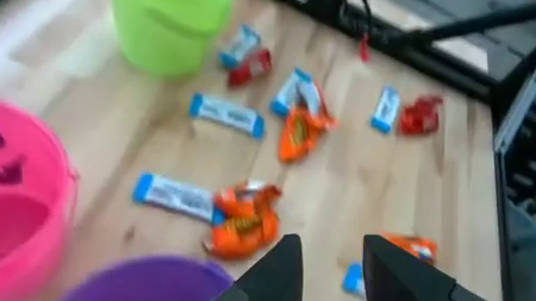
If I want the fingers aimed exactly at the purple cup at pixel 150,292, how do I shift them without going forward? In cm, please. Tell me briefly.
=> 12.5 centimetres left and 12.6 centimetres down in the tool frame.
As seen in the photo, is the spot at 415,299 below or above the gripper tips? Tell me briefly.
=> In the photo, the spot at 415,299 is below the gripper tips.
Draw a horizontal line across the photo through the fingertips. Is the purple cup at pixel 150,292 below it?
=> Yes.
